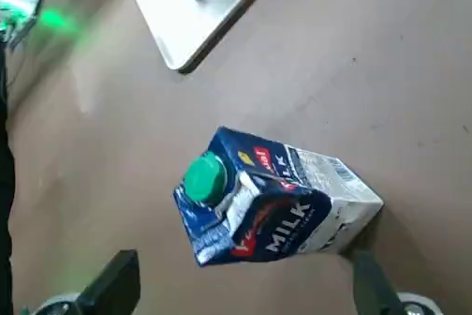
Q1. How wide must the gripper open to fit around the upright milk carton?
A1. 9.1 cm

Q2. please estimate depth for the upright milk carton
A2. 23.0 cm

